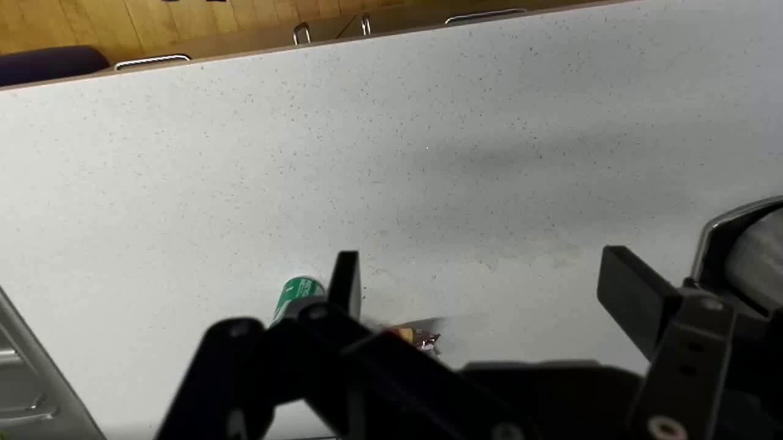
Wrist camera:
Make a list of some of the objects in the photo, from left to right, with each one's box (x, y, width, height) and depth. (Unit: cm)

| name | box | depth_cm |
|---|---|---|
| metal sink | [0, 289, 104, 151] | 74.9 |
| green can | [270, 276, 55, 50] | 58.3 |
| brown snack wrapper | [388, 324, 52, 27] | 59.3 |

